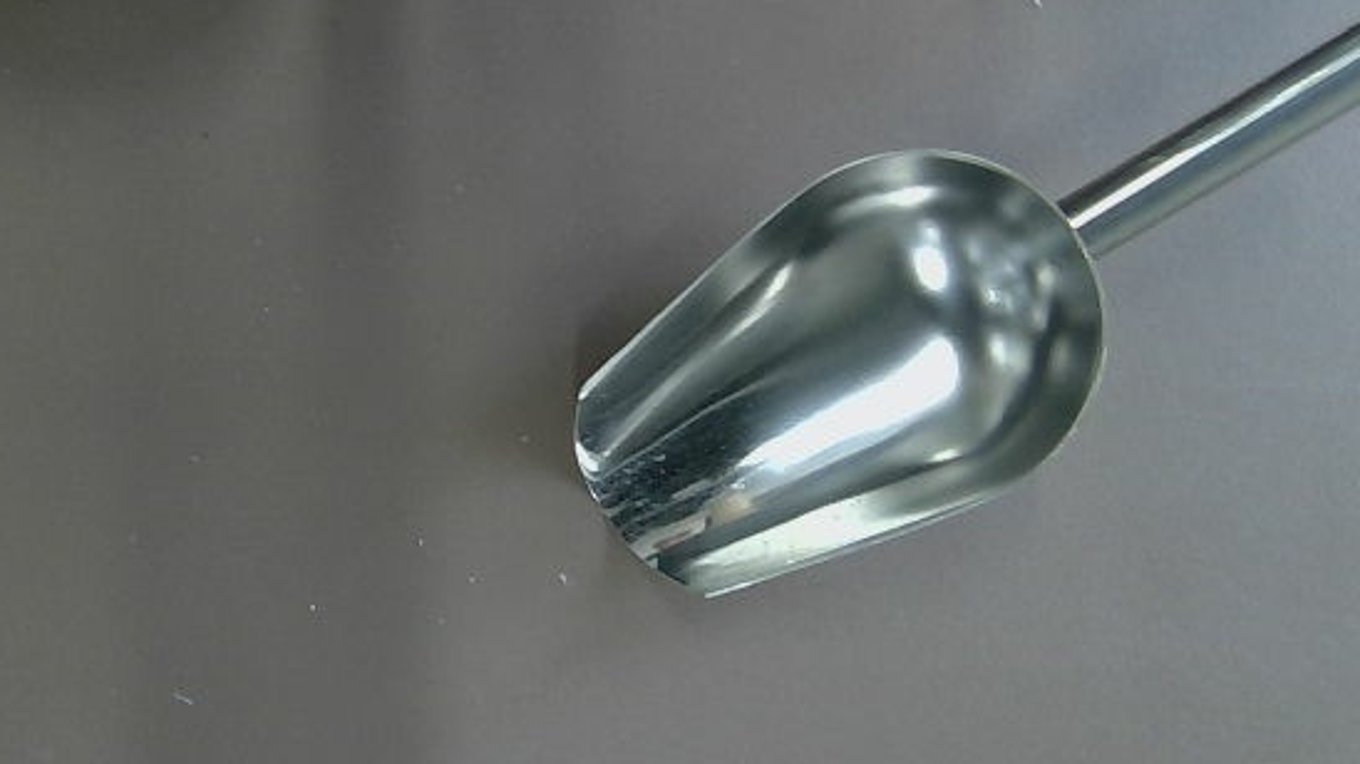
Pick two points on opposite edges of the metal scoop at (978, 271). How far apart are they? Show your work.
Actual size ≈ 8.8 cm
Endpoints: (932, 151), (1049, 455)
Apparent size = √((1049 − 932)² + (455 − 151)²) = 326 px
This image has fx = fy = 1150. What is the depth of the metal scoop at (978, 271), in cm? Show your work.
Depth = focal length × actual size ÷ apparent size = 1150 × 8.8 ÷ 326 = 31.0 cm
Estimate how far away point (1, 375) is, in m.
0.343
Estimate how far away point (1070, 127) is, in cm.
34.6
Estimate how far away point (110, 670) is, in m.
0.341
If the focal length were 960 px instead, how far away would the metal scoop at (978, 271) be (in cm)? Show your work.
Depth = focal length × actual size ÷ apparent size = 960 × 8.8 ÷ 326 = 25.9 cm
